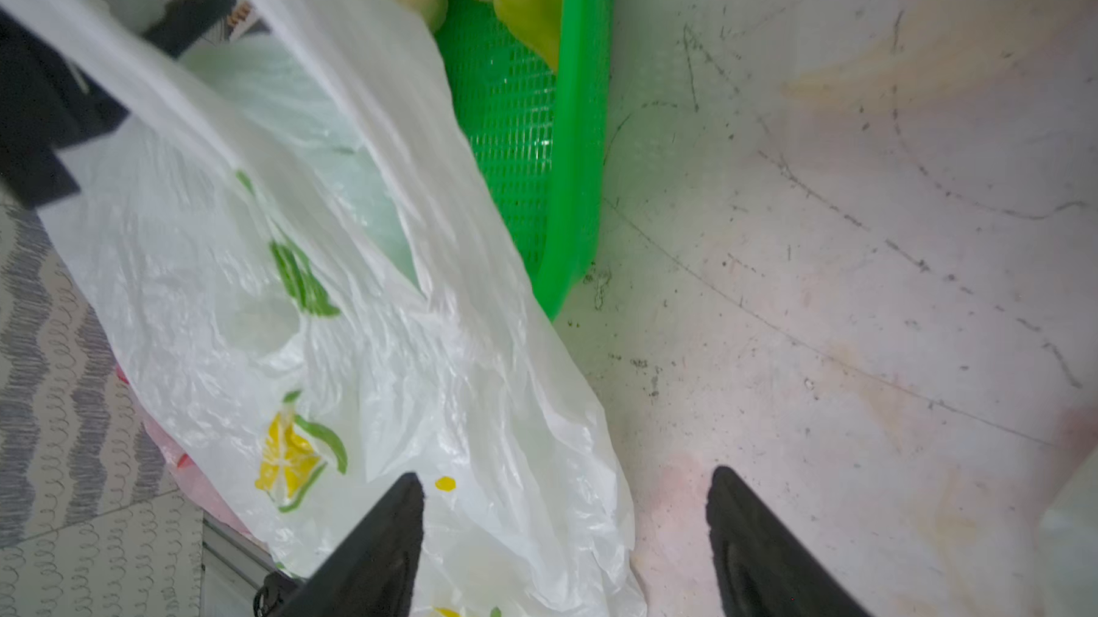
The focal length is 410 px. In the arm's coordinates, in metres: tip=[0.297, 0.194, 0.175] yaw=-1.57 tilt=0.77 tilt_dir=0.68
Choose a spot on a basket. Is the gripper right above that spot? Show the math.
Basket: at (531, 118)
Going straight down, the gripper lands at: (711, 387)
Error right in the image ≈ -0.113 m
Error up in the image ≈ 0.167 m
Image right, in the arm's axes = (cos(yaw), sin(yaw)) = (cos(-1.57), sin(-1.57)) = (0.001, -1.000)
Image up, in the arm's axes = (-sin(yaw), cos(yaw)) = (1.000, 0.001)
Move = error right * image right + error up * image up = -0.113 * (0.001, -1.000) + 0.167 * (1.000, 0.001) = (0.167, 0.113) m
New position = tip + move = (0.297, 0.194) + (0.167, 0.113) = (0.464, 0.307) m
Distance to move = sqrt(0.167^2 + 0.113^2) = 0.202 m
Lined up (within 0.02 m)? 0.202 >= 0.02, so no
